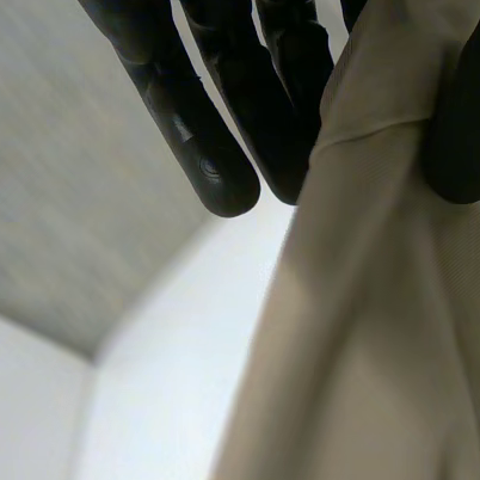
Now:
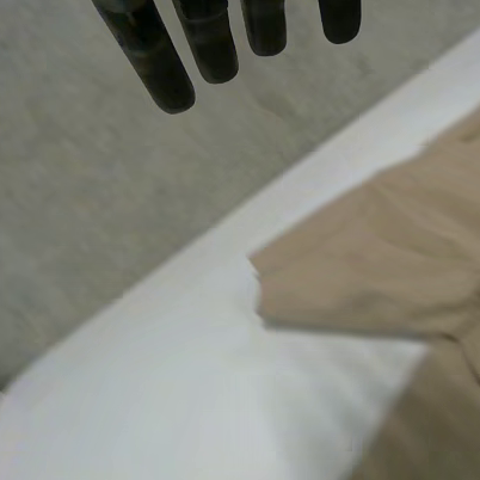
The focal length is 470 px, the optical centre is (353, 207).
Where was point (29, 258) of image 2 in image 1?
[84, 231]
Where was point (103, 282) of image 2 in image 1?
[165, 244]
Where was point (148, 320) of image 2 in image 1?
[216, 284]
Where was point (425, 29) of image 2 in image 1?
out of view
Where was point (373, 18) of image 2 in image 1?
out of view
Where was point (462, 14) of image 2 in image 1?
out of view
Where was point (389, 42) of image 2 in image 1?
out of view
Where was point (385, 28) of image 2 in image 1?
out of view
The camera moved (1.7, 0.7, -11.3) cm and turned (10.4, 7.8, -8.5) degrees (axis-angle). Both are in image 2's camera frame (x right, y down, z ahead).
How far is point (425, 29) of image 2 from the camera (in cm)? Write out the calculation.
Match in image 1: out of view, so can't triangulate
Estimated depth ≈ 91.7 cm
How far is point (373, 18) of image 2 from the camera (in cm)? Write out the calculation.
Match in image 1: out of view, so can't triangulate
Estimated depth ≈ 86.2 cm
